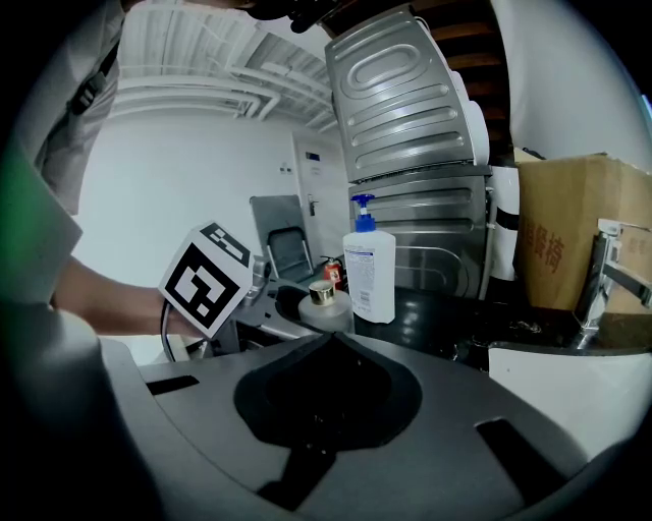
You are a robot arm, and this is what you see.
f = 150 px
Distance, the bottle near (324,304) to point (389,154) (m)? Tell me briefly.
Close to 0.551 m.

If you measured straight from point (324,226) to point (415,147) with a ruler, what would you get (m)? Tell me briefly.
My estimate is 2.078 m.

the depth at point (308,214) (m)? Tell me briefly.
Point (308,214) sits about 2.167 m away.

Where along the depth axis is point (215,330), counting from the camera (m)? Tell me briefly.
0.100 m.

Range to the bottle near (324,304) (m)? Tell me briefly.
It's roughly 0.158 m from the lens.

